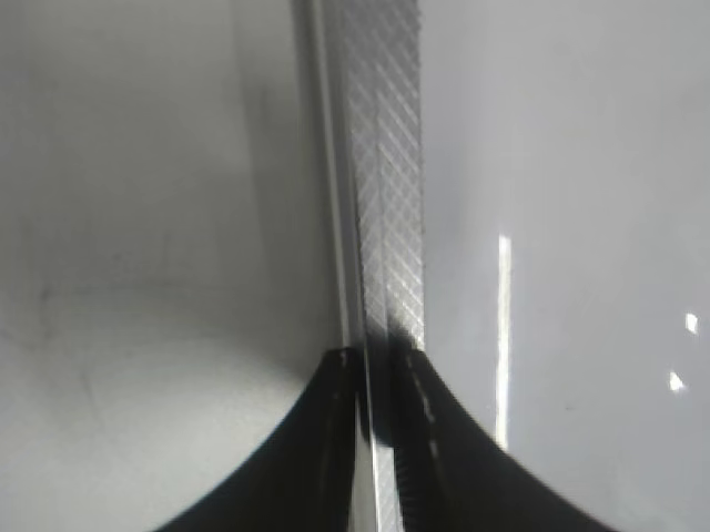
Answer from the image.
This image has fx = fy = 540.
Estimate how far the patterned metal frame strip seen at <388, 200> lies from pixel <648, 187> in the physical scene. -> Around 0.078 m.
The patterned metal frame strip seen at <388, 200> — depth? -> Around 0.106 m.
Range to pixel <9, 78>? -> Around 0.091 m.
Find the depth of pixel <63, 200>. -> Around 0.098 m.
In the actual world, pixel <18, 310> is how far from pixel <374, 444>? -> Around 0.076 m.
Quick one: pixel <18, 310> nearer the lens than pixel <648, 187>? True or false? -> True.
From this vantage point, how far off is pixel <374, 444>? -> Around 0.121 m.
